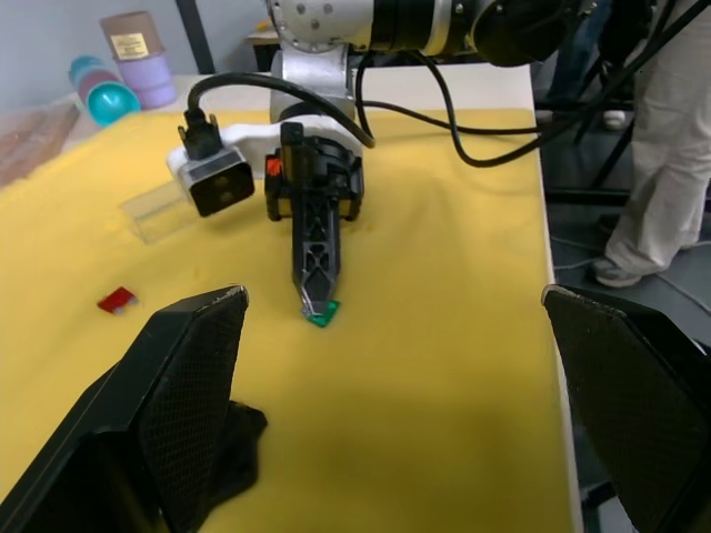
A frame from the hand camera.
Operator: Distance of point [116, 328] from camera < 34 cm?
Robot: yes
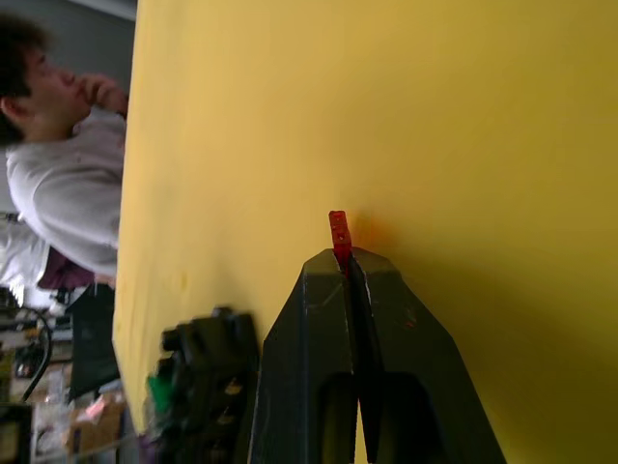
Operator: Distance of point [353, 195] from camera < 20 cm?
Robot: yes
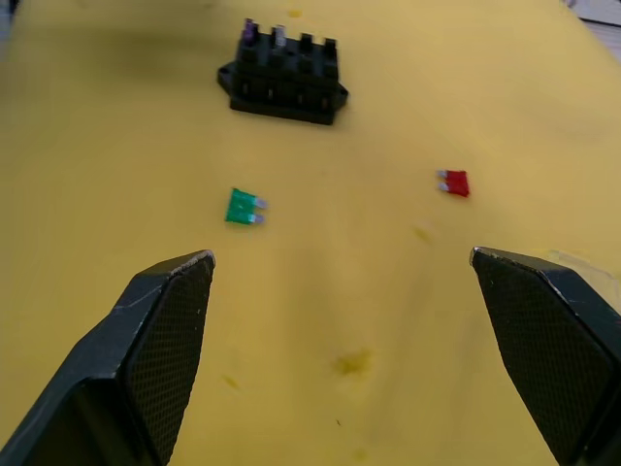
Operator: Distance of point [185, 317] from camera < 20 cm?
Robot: yes
